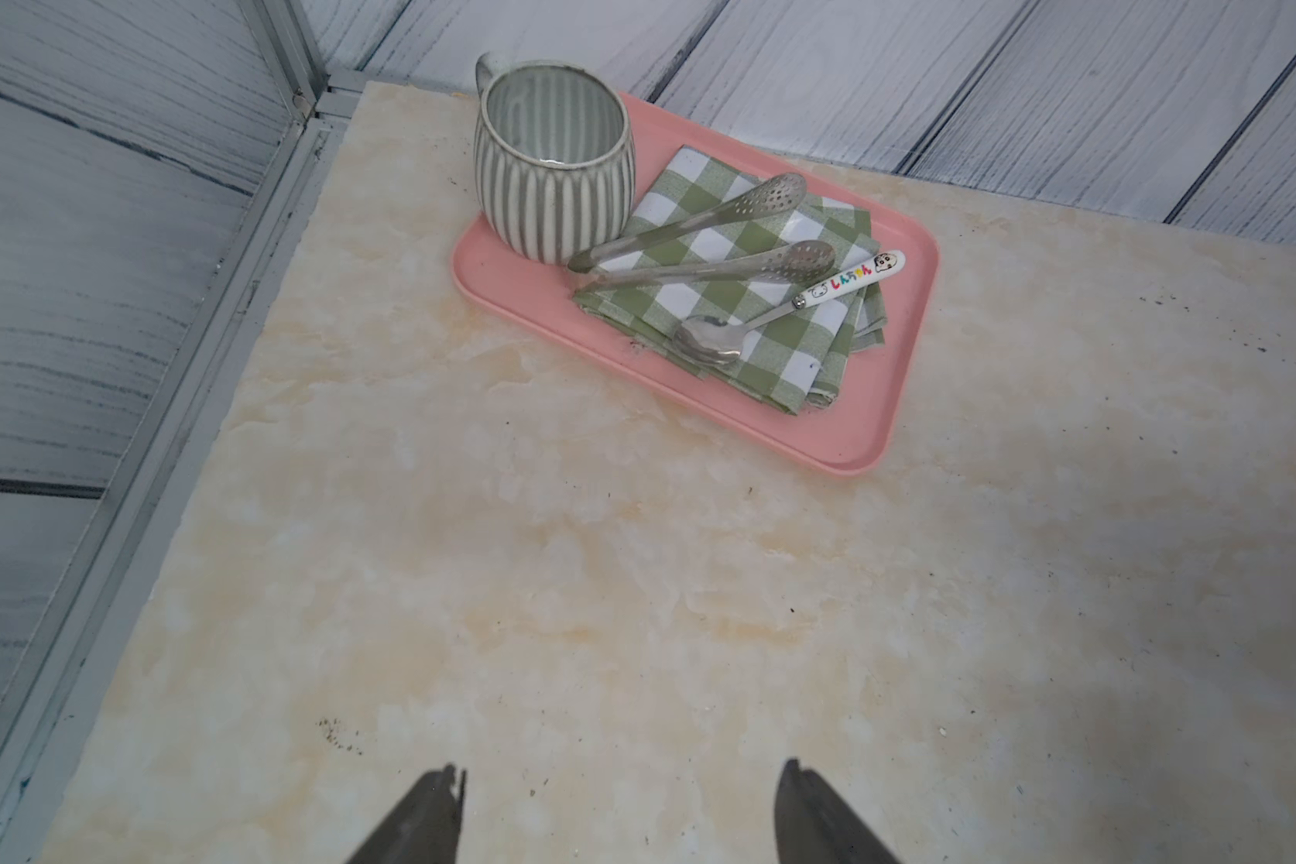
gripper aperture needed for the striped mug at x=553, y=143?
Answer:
96 millimetres
